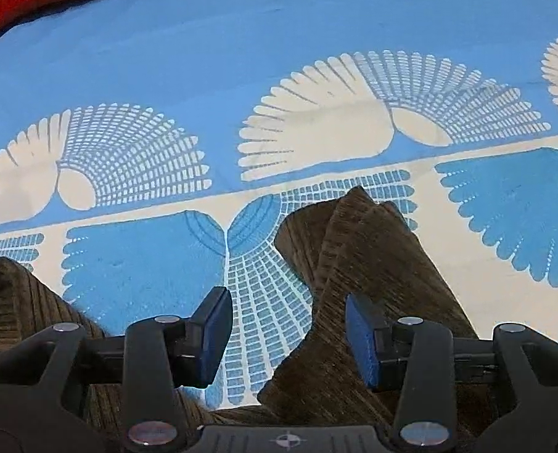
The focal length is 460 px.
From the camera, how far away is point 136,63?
476 millimetres

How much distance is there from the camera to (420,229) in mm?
310

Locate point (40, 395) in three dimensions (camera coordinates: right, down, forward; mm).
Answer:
(-39, 28, 65)

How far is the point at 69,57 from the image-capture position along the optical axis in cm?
51.0

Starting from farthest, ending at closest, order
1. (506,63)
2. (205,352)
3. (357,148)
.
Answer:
(506,63) > (357,148) > (205,352)

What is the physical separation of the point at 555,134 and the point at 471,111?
8.0 centimetres

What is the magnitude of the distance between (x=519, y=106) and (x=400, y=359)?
1.184 feet

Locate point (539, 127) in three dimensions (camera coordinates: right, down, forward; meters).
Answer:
(0.227, -0.083, 0.351)

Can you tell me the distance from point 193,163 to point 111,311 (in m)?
0.139

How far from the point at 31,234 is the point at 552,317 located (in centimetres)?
39.7

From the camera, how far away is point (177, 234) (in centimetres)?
33.2

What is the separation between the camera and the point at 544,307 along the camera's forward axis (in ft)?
0.858

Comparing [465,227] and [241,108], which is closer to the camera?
[465,227]

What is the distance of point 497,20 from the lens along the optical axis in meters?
0.452

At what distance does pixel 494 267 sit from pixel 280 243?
0.473ft

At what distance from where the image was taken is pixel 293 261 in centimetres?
29.2

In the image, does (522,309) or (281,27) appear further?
(281,27)

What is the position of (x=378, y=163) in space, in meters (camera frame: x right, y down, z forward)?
(0.077, -0.049, 0.349)

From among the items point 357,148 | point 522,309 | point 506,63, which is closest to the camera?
point 522,309

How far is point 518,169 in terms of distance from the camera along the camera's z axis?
32.8 cm

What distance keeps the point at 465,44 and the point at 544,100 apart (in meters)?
0.110

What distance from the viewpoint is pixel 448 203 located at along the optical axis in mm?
319

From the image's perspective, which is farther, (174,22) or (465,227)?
(174,22)
